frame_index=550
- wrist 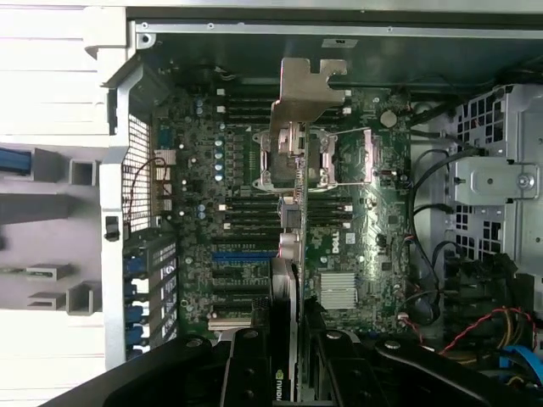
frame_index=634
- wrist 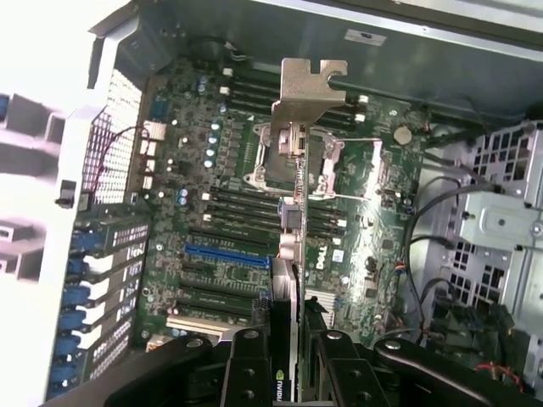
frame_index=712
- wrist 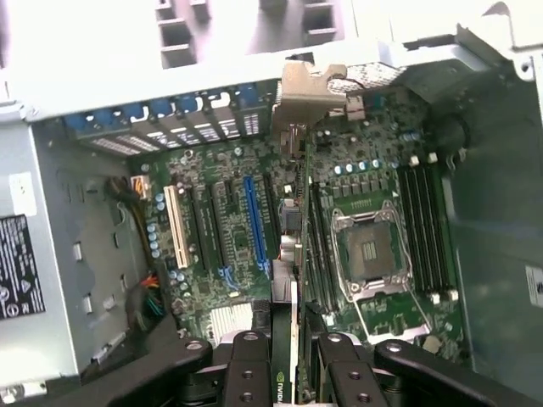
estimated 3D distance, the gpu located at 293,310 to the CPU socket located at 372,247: 24.9 centimeters
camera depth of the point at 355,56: 20.7 centimeters
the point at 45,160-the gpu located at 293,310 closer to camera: the gpu located at 293,310
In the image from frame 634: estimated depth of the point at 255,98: 36.5 centimeters
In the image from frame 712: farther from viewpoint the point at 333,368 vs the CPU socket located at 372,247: the CPU socket located at 372,247
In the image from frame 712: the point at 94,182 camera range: 27.7 centimeters
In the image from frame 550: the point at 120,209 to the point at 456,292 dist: 33.9 centimeters
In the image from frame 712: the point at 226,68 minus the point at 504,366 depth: -10.4 centimeters
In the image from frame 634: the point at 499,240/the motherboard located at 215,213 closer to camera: the point at 499,240
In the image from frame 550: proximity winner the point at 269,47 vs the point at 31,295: the point at 269,47
